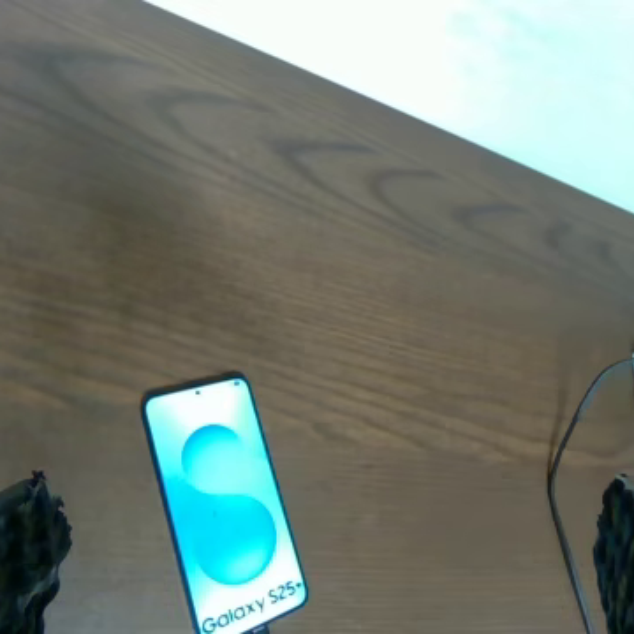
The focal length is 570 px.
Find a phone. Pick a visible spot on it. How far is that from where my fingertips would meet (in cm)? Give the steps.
Where the fingertips would meet: pixel (331, 520), depth ~ 9.5 cm
Phone: pixel (229, 525), depth ~ 36.6 cm
Ahead = object depth - fingertip depth = 36.6 - 9.5 = 27.1 cm
Right of the fingertips ~ -6.8 cm
Down from the fingertips ~ 10.0 cm
Distance = sqrt(ahead**2 + right**2 + down**2) = sqrt(27.1**2 + (-6.8)**2 + 10.0**2) = 29.7 cm
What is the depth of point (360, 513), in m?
0.42
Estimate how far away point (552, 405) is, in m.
0.56
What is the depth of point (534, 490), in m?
0.52
